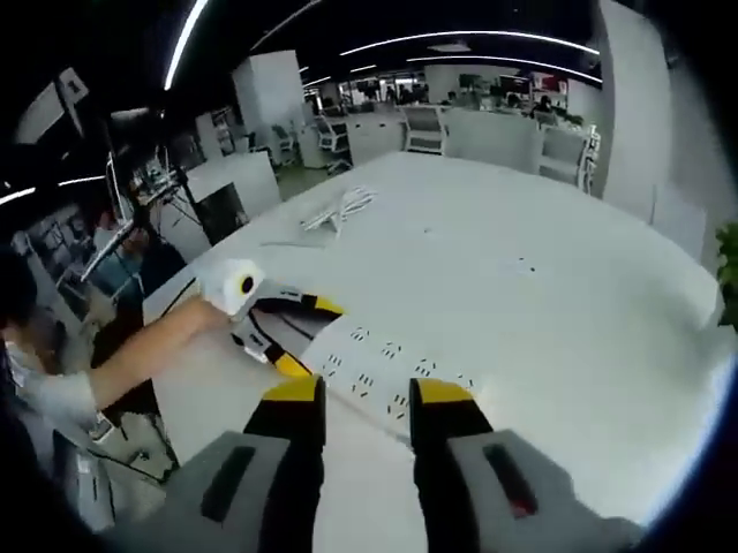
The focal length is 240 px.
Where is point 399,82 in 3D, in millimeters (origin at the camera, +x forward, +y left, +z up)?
(3574, -590, 3675)

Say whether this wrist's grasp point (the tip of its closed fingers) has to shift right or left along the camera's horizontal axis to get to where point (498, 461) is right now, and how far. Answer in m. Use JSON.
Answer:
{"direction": "right", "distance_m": 0.026}

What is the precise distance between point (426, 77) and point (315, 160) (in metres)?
2.682

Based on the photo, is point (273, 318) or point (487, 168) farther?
point (487, 168)

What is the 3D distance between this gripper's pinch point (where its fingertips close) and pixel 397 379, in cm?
13.7

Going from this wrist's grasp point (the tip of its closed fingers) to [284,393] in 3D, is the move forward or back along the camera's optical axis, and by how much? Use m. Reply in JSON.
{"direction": "back", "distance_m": 0.040}

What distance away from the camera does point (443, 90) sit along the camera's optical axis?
336.9 cm

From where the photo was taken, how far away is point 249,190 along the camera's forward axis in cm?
203.8

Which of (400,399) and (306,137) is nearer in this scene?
(400,399)

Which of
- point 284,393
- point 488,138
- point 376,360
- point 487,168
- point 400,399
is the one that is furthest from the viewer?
point 488,138

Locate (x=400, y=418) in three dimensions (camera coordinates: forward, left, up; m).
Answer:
(0.214, -0.032, -0.148)

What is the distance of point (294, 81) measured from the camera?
11.423 ft

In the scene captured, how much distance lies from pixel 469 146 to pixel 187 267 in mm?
1165

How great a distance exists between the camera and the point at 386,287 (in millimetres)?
360

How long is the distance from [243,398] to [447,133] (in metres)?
1.201

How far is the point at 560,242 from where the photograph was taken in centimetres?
37.9

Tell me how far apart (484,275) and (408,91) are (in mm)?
4820

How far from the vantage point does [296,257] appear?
1.494 ft

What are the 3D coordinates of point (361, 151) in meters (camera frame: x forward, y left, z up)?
(2.813, 0.092, 1.552)

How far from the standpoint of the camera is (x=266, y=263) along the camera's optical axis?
45.6 cm

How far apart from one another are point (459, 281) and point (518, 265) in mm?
118

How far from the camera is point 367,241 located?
460mm

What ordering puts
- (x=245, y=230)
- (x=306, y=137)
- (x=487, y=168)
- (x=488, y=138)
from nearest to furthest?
(x=245, y=230) → (x=487, y=168) → (x=488, y=138) → (x=306, y=137)

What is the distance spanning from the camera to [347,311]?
334 mm

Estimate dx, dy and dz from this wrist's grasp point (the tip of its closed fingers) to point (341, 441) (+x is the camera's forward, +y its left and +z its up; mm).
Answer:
(74, 38, -114)

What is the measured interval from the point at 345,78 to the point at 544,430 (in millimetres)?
5542
